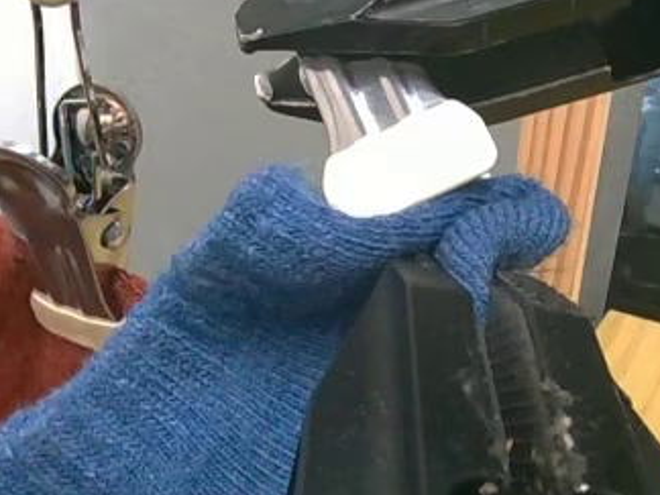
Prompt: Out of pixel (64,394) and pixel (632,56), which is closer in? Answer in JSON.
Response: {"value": "pixel (64,394)"}

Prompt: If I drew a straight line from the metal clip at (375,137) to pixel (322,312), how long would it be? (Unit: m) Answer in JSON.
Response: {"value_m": 0.024}

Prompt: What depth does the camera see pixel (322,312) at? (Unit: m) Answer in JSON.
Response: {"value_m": 0.097}

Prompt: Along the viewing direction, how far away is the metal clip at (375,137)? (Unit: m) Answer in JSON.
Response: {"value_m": 0.104}

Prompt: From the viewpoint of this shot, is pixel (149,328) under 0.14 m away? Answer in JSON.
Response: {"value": true}

